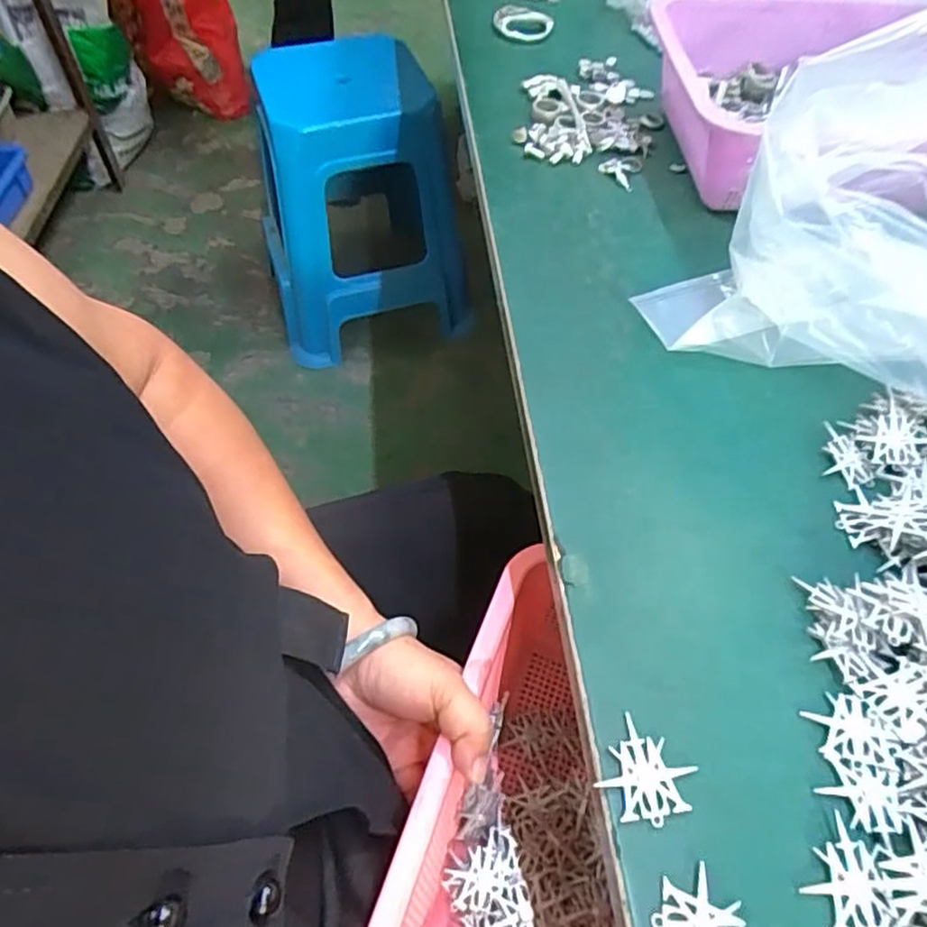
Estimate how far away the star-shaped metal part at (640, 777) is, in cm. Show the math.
Edge pixels: (607, 747), (690, 812)
Actual size ≈ 4.3 cm
Size in the image = √((690 − 607)² + (812 − 747)²) = 105 px
Focal length ≈ 640 px
Distance = focal length × actual size / size in the image = 640 × 4.3 / 105 = 26.2 cm
